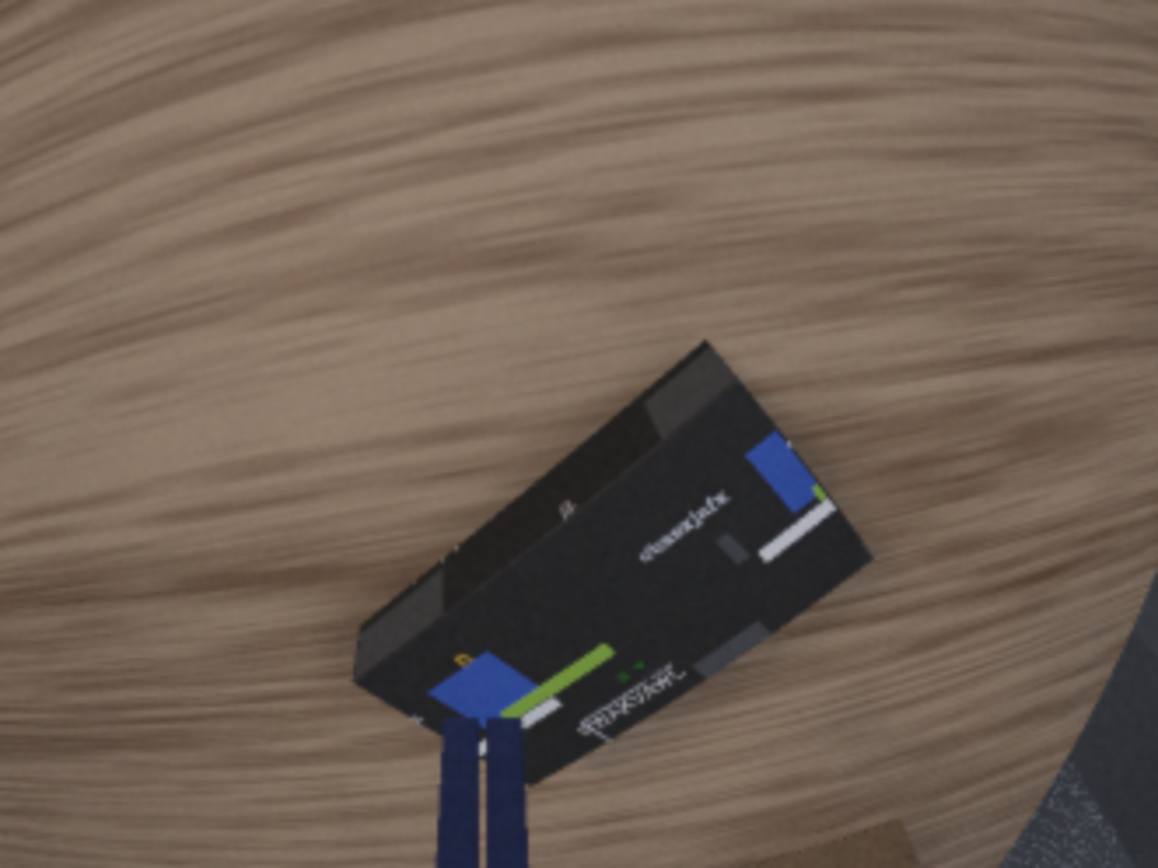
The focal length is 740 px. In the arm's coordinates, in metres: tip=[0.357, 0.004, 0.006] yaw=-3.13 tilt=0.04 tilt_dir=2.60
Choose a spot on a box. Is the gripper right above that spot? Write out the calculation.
Box: pixel (617, 575)
Spot straight below the gripper: (471, 451)
Gap right in the image ≈ 0.038 m
Gap up in the image ≈ -0.022 m
Image right, in the arm's axes = (cos(yaw), sin(yaw)) = (cos(-3.13), sin(-3.13)) = (-1.000, -0.012)
Image up, in the arm's axes = (-sin(yaw), cos(yaw)) = (0.012, -1.000)
Move = gap right × image right + gap up × image up = 0.038 × (-1.000, -0.012) + (-0.022) × (0.012, -1.000) = (-0.038, 0.022) m
Goal = tip + move = (0.357, 0.004) + (-0.038, 0.022) = (0.319, 0.026) m
Length of the move = √((-0.038)² + 0.022²) = 0.044 m
Lined up (within 0.02 m)? 0.044 ≥ 0.02, so no
